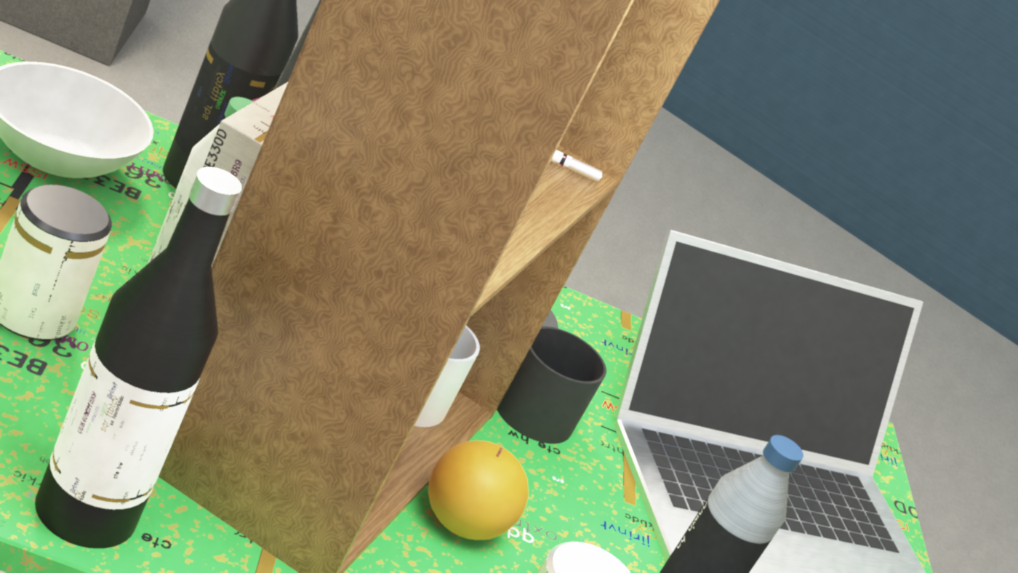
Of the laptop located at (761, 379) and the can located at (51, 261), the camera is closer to the can.
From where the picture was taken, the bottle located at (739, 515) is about 1.33 m away.
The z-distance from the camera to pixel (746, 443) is 1.67 m.
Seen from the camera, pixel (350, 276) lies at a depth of 1.15 m.
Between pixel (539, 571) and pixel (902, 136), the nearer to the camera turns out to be pixel (539, 571).
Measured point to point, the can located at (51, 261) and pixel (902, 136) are 3.61 m apart.
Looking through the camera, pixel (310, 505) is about 1.23 m away.
